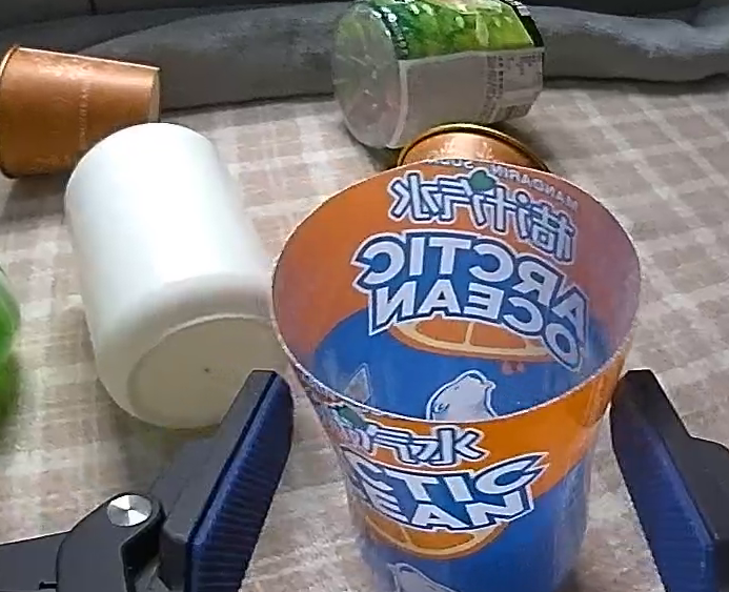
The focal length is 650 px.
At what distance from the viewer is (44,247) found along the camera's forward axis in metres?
0.290

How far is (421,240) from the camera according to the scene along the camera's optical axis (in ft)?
0.455

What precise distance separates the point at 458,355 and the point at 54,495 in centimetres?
15.5

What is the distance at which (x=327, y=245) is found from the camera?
13.2 cm

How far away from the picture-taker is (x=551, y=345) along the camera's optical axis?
0.468ft

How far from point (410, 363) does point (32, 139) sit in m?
0.241

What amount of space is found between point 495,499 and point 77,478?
0.536 feet

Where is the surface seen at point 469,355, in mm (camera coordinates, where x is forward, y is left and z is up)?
(149, -24, -14)

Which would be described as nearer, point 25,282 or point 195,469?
point 195,469

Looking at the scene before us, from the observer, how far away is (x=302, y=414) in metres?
0.237

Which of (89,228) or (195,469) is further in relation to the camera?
(89,228)

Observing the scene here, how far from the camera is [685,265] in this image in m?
0.298

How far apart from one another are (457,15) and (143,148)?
0.583 feet

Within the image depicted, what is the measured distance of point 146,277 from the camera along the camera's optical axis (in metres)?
0.192

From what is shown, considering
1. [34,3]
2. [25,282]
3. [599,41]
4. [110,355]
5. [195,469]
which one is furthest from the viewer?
[599,41]

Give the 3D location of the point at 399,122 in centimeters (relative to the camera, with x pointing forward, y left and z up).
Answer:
(31.2, -1.6, 8.5)

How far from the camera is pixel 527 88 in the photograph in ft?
1.104

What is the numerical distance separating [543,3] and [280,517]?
40.2cm

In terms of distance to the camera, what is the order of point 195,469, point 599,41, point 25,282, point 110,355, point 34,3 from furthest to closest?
1. point 599,41
2. point 34,3
3. point 25,282
4. point 110,355
5. point 195,469

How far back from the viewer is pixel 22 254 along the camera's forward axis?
285 millimetres

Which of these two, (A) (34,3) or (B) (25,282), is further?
(A) (34,3)

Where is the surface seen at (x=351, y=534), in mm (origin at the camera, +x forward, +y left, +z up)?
(204, 6, -78)

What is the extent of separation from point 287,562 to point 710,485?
0.483ft
